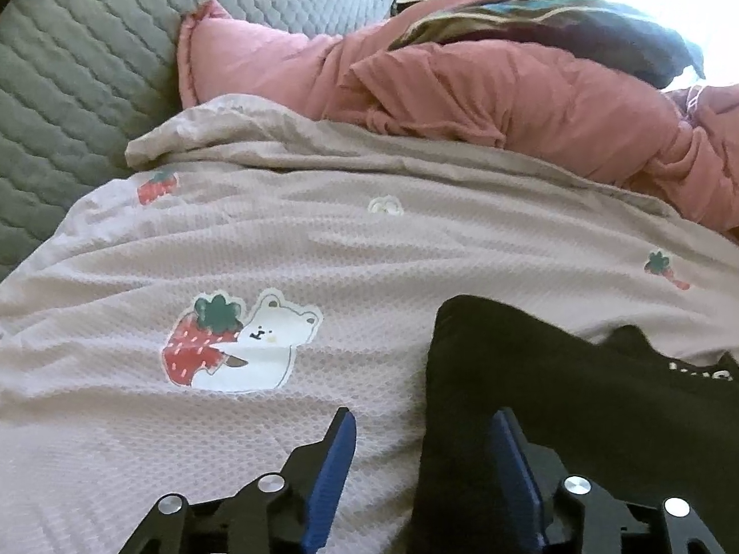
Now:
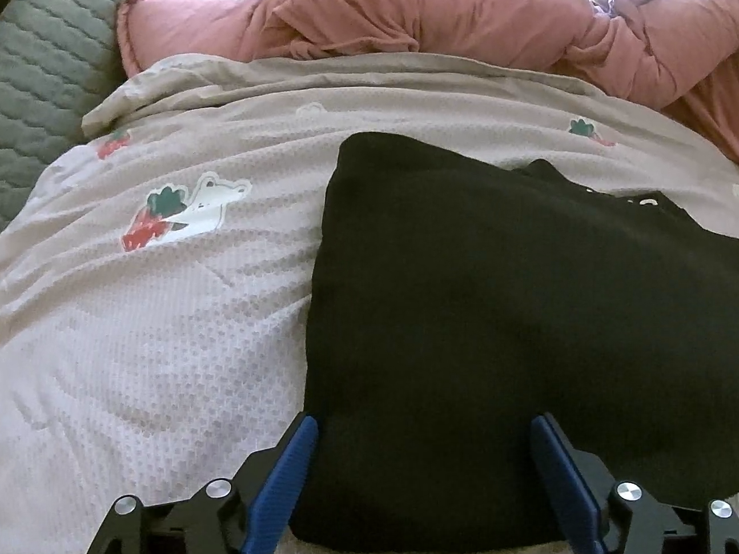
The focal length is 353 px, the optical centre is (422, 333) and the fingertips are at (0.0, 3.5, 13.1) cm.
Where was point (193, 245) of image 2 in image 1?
[258, 404]
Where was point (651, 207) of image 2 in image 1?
[723, 382]
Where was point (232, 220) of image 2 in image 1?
[303, 371]
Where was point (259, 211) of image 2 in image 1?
[337, 366]
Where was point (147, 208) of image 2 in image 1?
[193, 315]
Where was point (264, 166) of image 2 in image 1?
[340, 293]
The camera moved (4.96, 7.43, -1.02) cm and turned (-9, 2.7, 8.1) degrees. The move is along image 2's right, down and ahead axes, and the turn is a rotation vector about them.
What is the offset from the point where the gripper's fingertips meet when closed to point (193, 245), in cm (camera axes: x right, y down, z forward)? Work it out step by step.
Same point in image 1: (258, 404)
Lens distortion: too large to triangulate
Depth ≈ 17.5 cm
Right of the camera ≈ -13.7 cm
Down from the camera ≈ -5.3 cm
From the fingertips = (right, down, depth) - fingertips = (-13.7, -5.3, 17.5) - (0.0, 3.5, 13.1) = (-13.7, -8.8, 4.4) cm
Between the fingers? no
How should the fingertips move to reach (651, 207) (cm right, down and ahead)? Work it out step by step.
Same point in image 1: (723, 382)
Lens distortion: too large to triangulate
Depth ≈ 22.9 cm
Right of the camera ≈ 18.7 cm
Down from the camera ≈ -10.3 cm
From the fingertips = (right, down, depth) - fingertips = (18.7, -10.3, 22.9) - (0.0, 3.5, 13.1) = (18.7, -13.8, 9.8) cm
Between the fingers? no
